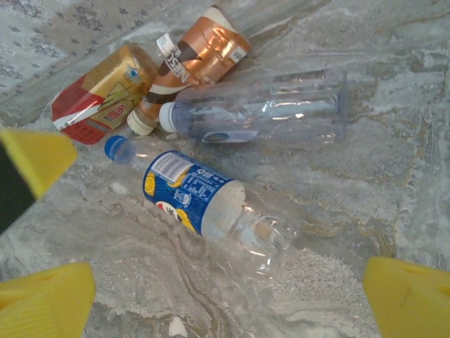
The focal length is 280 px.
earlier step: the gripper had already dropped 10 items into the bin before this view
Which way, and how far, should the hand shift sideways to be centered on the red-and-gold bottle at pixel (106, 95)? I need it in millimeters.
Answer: Left: 140 millimeters.
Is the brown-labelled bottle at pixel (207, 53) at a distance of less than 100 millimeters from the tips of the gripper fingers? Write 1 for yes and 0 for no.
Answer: 0
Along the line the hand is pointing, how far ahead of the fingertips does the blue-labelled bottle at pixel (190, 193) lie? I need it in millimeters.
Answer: 123 millimeters.
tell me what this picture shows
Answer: a few empty-looking drink bottles and a can lie on a grey marbled surface, with yellow gripper fingers at the edges of the view.
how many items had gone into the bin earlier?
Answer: 10 items
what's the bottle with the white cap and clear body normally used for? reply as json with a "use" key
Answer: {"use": "holding drinks"}
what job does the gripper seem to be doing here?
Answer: picking up drink containers
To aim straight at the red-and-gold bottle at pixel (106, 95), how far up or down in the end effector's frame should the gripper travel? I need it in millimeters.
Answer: Up: 14 millimeters.
